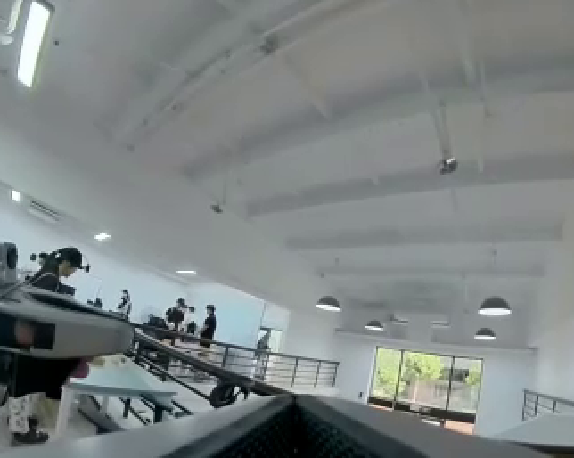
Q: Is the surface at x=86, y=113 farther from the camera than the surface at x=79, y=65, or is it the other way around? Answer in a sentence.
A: Of the two, the surface at x=86, y=113 and the surface at x=79, y=65, the farther is the surface at x=86, y=113.
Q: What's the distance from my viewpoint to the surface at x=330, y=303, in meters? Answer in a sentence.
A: The surface at x=330, y=303 lies at roughly 5.05 meters from the camera.
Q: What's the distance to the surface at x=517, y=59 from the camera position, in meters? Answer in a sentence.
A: The distance between the lens and the surface at x=517, y=59 is 1.63 meters.
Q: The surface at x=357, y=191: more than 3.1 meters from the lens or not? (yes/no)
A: yes
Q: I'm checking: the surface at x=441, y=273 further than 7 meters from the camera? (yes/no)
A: no
